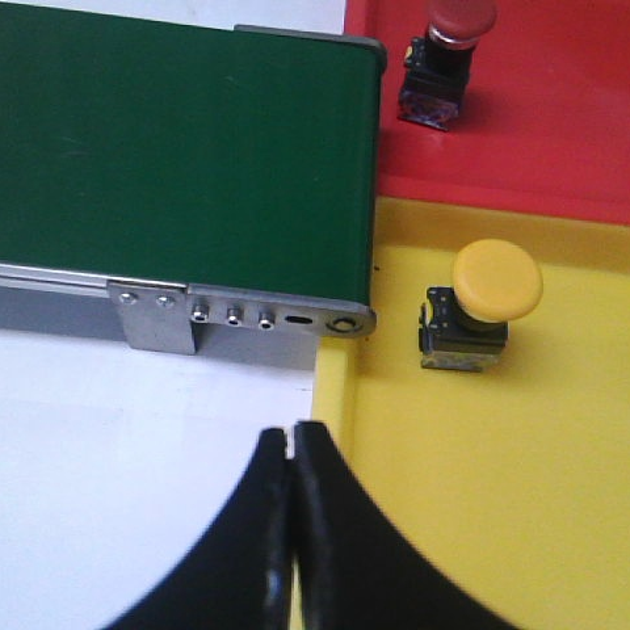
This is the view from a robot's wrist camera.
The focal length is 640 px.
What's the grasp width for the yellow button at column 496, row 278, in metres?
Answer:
0.036 metres.
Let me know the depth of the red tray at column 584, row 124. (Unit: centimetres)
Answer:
41.1 centimetres.
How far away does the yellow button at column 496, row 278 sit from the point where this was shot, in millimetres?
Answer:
268 millimetres.
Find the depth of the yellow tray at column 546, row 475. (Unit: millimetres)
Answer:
308 millimetres.
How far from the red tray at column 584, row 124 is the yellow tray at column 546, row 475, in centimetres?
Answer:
22.9 centimetres.
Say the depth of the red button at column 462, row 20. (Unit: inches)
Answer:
13.2 inches.
